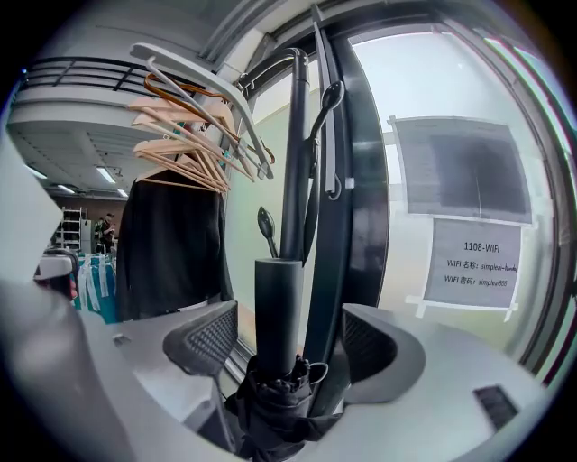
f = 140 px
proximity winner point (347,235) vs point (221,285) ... point (347,235)
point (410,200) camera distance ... 278 mm
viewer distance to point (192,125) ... 322 mm
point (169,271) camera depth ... 505 mm
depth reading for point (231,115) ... 301 mm
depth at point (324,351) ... 343 mm
